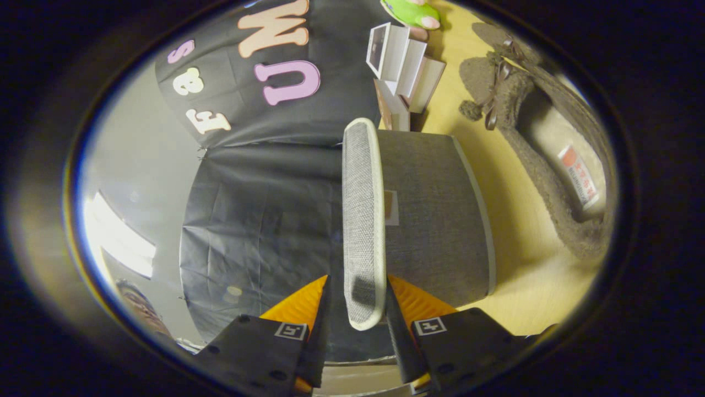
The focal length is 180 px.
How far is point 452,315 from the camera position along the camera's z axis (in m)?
0.063

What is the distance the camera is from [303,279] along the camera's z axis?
85.6 centimetres

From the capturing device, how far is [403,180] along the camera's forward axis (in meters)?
0.187

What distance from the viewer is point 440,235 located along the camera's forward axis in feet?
0.547

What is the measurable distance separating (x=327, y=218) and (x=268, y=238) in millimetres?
367

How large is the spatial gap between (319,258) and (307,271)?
107 millimetres

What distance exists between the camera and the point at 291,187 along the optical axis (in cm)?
100.1

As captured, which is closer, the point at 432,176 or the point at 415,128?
the point at 432,176

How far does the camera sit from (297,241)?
916 mm

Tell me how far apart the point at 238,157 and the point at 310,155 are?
1.802 ft

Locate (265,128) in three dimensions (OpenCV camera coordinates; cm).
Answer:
(-56.3, -54.6, 92.6)

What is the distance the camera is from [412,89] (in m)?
0.279

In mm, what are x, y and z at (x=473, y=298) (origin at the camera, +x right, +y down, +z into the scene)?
(131, 119, 144)

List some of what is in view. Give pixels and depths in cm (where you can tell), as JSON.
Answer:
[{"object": "wooden table", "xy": [518, 275]}, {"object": "grey storage box", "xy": [434, 221], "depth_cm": 17.2}]

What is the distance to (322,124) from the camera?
36.59 inches

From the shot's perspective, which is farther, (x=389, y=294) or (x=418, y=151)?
(x=418, y=151)

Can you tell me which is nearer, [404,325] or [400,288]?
[404,325]

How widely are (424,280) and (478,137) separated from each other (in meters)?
0.224
